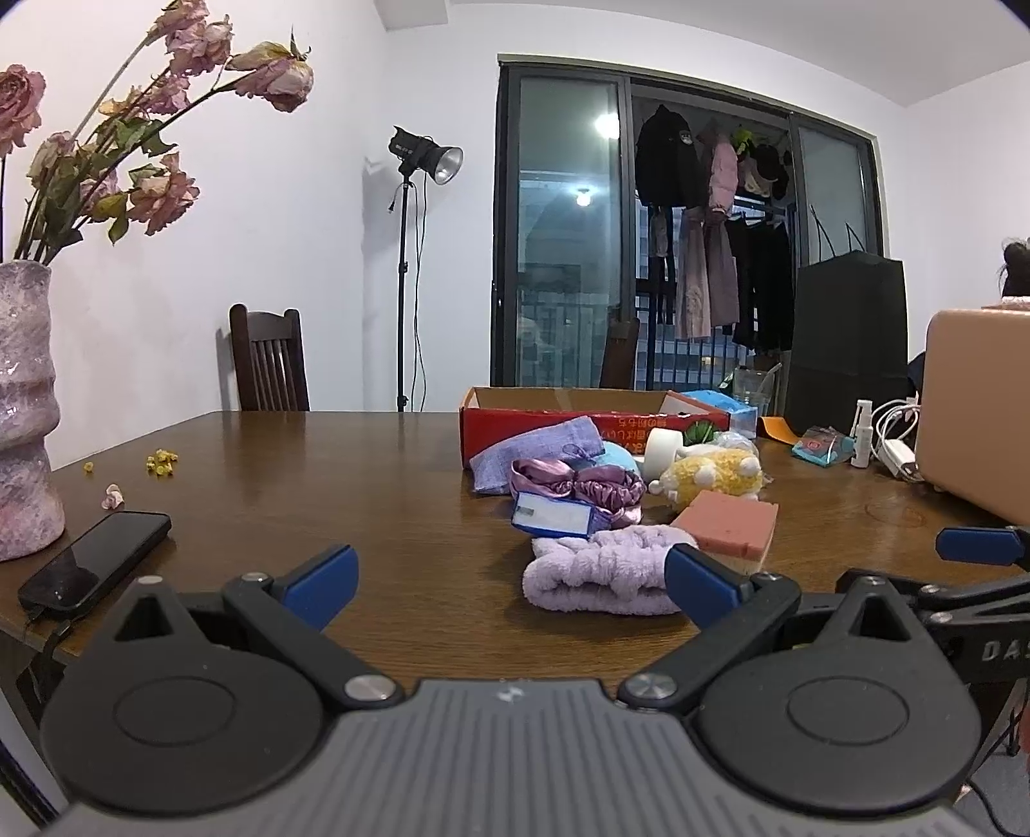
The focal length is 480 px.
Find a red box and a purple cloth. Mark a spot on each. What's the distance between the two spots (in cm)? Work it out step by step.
Red box: at (491, 414), depth ≈ 54.1 cm
Purple cloth: at (617, 489), depth ≈ 39.7 cm
Offset in the image plane ≈ 13.1 cm
Depth offset = 54.1 - 39.7 = 14.4 cm
Total distance = √(offset in the image plane² + depth offset²) = √(13.1² + 14.4²) = 19.5 cm
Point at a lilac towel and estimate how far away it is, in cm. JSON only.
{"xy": [613, 570], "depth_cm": 24.8}
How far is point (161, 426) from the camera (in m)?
0.73
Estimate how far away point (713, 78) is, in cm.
190.8
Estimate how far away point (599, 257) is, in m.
2.26
